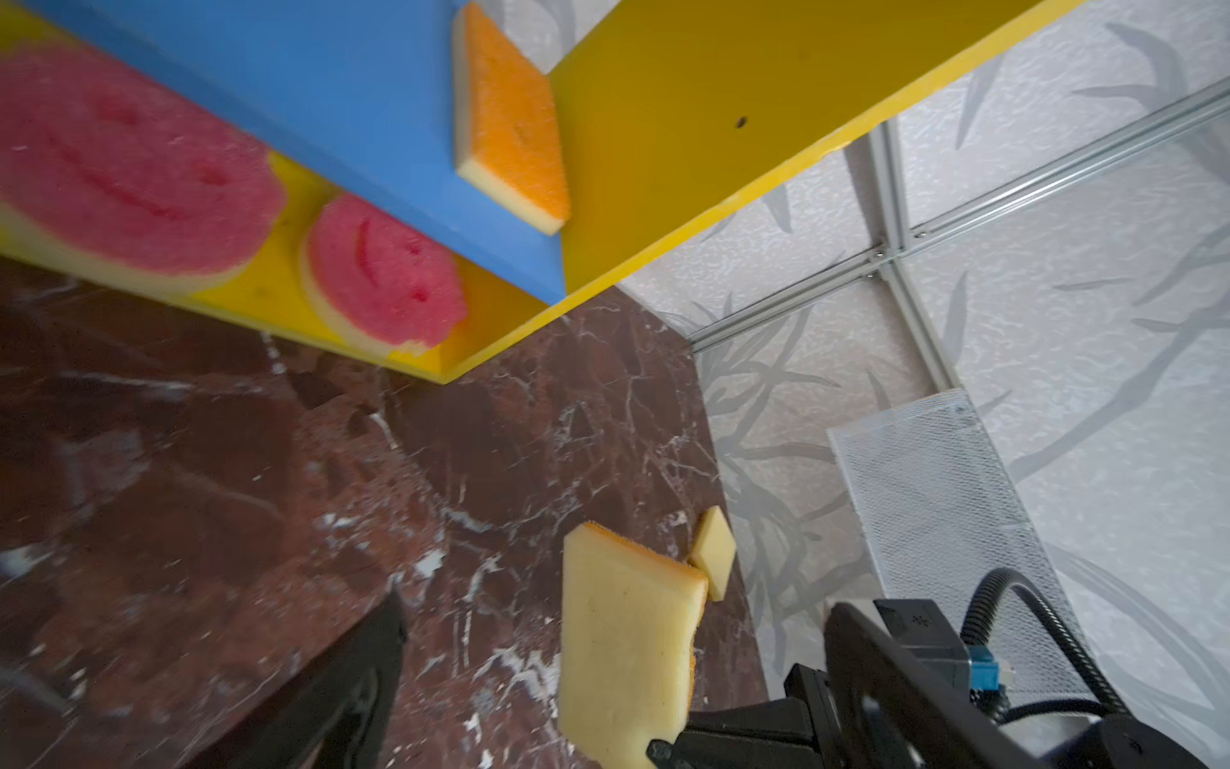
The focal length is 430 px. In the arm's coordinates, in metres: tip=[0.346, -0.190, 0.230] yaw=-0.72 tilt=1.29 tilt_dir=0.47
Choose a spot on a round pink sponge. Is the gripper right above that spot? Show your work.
Round pink sponge: pixel (382, 281)
Spot straight below the gripper: (233, 686)
Offset right in the image ≈ -0.024 m, ignoring height (the point only appears right of the landing spot because of the viewpoint)
Offset up in the image ≈ 0.201 m
Image right, in the arm's axes = (cos(yaw), sin(yaw)) = (cos(-0.72), sin(-0.72)) = (0.752, -0.659)
Image up, in the arm's axes = (-sin(yaw), cos(yaw)) = (0.659, 0.752)
Move = offset right × image right + offset up × image up = -0.024 × (0.752, -0.659) + 0.201 × (0.659, 0.752) = (0.114, 0.167) m
New position = tip + move = (0.346, -0.190) + (0.114, 0.167) = (0.460, -0.023) m
Length of the move = √(0.114² + 0.167²) = 0.202 m
Lined up (within 0.02 m)? 0.202 ≥ 0.02, so no
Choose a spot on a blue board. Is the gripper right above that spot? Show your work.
Blue board: pixel (330, 75)
Spot straight below the gripper: (233, 686)
Offset right in the image ≈ -0.097 m, ignoring height (the point only appears right of the landing spot because of the viewpoint)
Offset up in the image ≈ 0.191 m
Image right, in the arm's axes = (cos(yaw), sin(yaw)) = (cos(-0.72), sin(-0.72)) = (0.752, -0.659)
Image up, in the arm's axes = (-sin(yaw), cos(yaw)) = (0.659, 0.752)
Move = offset right × image right + offset up × image up = -0.097 × (0.752, -0.659) + 0.191 × (0.659, 0.752) = (0.053, 0.208) m
New position = tip + move = (0.346, -0.190) + (0.053, 0.208) = (0.399, 0.018) m
Length of the move = √(0.053² + 0.208²) = 0.215 m
Lined up (within 0.02 m)? 0.215 ≥ 0.02, so no
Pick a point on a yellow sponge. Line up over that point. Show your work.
Yellow sponge: pixel (634, 596)
Spot straight below the gripper: (233, 686)
Offset right in the image ≈ 0.091 m
Offset up in the image ≈ 0.029 m
Image right, in the arm's axes = (cos(yaw), sin(yaw)) = (cos(-0.72), sin(-0.72)) = (0.752, -0.659)
Image up, in the arm's axes = (-sin(yaw), cos(yaw)) = (0.659, 0.752)
Move = offset right × image right + offset up × image up = 0.091 × (0.752, -0.659) + 0.029 × (0.659, 0.752) = (0.088, -0.038) m
New position = tip + move = (0.346, -0.190) + (0.088, -0.038) = (0.434, -0.228) m
Length of the move = √(0.088² + (-0.038)²) = 0.096 m
Lined up already (within 0.02 m)? 0.096 ≥ 0.02, so no
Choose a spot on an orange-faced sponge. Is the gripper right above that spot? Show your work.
Orange-faced sponge: pixel (510, 161)
Spot straight below the gripper: (233, 686)
Offset right in the image ≈ -0.021 m, ignoring height (the point only appears right of the landing spot because of the viewpoint)
Offset up in the image ≈ 0.213 m
Image right, in the arm's axes = (cos(yaw), sin(yaw)) = (cos(-0.72), sin(-0.72)) = (0.752, -0.659)
Image up, in the arm's axes = (-sin(yaw), cos(yaw)) = (0.659, 0.752)
Move = offset right × image right + offset up × image up = -0.021 × (0.752, -0.659) + 0.213 × (0.659, 0.752) = (0.125, 0.174) m
New position = tip + move = (0.346, -0.190) + (0.125, 0.174) = (0.471, -0.016) m
Length of the move = √(0.125² + 0.174²) = 0.214 m
Lined up (within 0.02 m)? 0.214 ≥ 0.02, so no
